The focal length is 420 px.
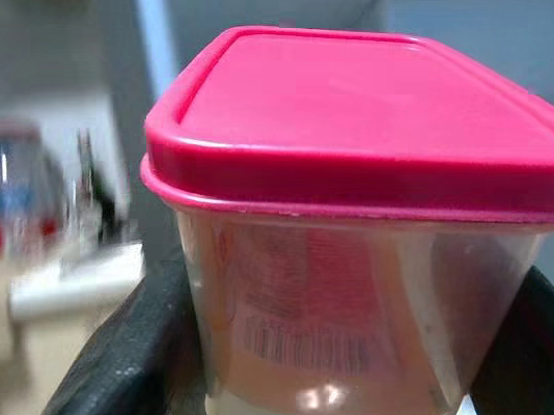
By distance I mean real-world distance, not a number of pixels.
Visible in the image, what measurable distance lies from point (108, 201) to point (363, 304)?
1027 millimetres

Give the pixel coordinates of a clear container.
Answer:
(367, 313)

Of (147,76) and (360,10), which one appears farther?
(360,10)

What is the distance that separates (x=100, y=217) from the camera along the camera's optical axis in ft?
3.182

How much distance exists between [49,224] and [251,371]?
3.190 ft

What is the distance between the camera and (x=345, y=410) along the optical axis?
0.079 metres

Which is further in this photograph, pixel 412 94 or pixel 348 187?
pixel 412 94

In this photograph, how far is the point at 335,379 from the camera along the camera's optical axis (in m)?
0.075

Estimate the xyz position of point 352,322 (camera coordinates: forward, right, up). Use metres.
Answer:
(0.067, 0.012, -0.018)

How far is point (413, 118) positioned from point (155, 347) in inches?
1.98

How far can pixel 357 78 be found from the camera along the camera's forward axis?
82 millimetres

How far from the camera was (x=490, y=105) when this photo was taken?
7.1 centimetres

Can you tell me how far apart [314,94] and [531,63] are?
372mm

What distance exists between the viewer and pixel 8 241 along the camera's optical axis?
783mm

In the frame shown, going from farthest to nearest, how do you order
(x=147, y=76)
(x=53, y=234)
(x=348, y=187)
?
(x=53, y=234), (x=147, y=76), (x=348, y=187)

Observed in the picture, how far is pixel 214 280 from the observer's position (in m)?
0.062

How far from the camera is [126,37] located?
0.213 metres

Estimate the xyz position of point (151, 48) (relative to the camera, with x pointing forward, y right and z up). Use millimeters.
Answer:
(218, -63, 81)
